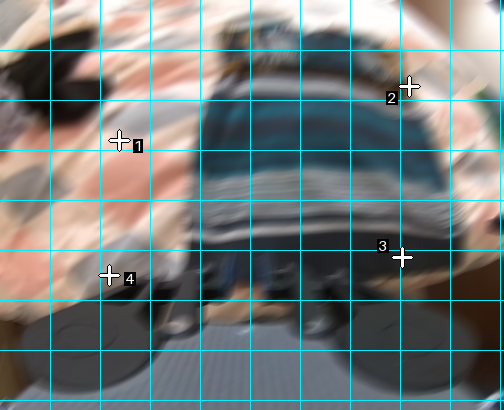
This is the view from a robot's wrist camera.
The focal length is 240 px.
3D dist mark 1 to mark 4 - 21 centimeters.
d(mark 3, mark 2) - 41 centimeters.
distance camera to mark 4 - 26 centimeters.
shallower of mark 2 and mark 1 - Mark 1.
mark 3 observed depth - 28 centimeters.
